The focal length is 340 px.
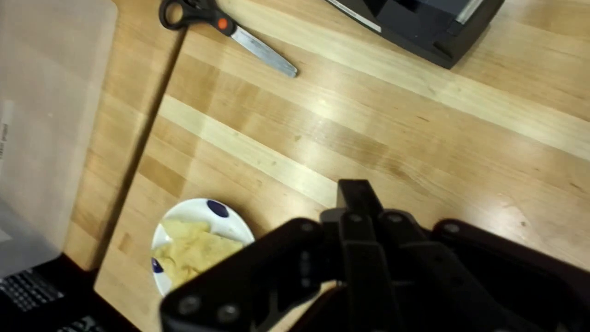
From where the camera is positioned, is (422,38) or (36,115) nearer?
(422,38)

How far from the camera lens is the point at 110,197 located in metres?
0.44

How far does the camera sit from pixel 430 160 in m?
0.30

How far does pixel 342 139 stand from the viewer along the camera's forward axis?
0.33 meters

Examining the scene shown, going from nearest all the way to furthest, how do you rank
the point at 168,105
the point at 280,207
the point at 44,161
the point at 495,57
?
the point at 495,57
the point at 280,207
the point at 168,105
the point at 44,161

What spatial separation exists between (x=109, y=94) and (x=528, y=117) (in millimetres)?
462

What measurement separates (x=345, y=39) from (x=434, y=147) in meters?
0.13

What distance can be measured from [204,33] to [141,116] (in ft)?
0.42

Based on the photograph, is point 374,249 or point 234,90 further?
point 234,90

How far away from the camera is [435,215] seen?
300 millimetres

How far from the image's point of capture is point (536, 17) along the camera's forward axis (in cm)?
26.7

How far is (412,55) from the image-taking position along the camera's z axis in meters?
0.30

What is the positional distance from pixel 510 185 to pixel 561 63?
10.1 cm

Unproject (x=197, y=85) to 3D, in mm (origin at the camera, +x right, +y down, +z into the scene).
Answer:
(-113, -93, 390)

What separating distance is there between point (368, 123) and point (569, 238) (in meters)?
0.18

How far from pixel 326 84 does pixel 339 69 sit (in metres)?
0.02

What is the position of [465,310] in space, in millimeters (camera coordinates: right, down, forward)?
(37, 32, 74)

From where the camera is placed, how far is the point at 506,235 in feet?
0.92

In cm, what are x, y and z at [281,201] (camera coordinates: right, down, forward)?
(-1.4, 3.7, 35.6)

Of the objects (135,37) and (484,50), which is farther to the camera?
(135,37)

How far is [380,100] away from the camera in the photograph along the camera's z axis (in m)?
0.32

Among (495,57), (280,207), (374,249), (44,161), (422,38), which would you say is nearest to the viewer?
(374,249)

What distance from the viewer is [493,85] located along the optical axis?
0.28m
